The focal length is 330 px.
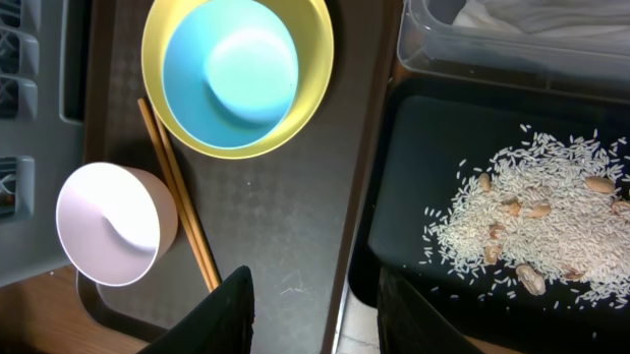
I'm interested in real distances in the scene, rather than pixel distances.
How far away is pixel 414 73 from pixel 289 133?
0.12 meters

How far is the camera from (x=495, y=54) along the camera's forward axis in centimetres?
25.0

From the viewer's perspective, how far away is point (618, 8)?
8.84 inches

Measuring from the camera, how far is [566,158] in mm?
259

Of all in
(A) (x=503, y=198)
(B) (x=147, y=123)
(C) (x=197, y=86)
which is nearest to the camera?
(A) (x=503, y=198)

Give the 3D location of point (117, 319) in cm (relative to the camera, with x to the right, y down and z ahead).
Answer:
(-22.8, 16.6, 37.8)

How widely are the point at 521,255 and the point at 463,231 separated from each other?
5.0cm

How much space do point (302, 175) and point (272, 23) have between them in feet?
0.44

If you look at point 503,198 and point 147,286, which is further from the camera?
point 147,286

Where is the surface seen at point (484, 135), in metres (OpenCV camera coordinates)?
(0.140, -0.034, 0.271)

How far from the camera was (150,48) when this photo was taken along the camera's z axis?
310 millimetres

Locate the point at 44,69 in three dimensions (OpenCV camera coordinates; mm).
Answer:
(-253, -101, 302)

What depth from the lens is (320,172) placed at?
304 millimetres

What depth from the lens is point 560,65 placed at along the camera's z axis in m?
0.24

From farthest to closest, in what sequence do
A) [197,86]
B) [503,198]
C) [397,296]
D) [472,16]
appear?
[197,86] > [503,198] > [472,16] > [397,296]

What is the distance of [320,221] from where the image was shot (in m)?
0.31

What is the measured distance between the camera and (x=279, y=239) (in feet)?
1.05

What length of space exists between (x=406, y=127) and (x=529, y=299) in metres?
0.18

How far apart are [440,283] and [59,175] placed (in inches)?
15.31

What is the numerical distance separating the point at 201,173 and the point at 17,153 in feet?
0.53

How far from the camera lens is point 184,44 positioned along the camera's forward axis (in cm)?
28.1

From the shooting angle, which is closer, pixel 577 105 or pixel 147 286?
pixel 577 105

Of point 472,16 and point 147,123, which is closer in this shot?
point 472,16
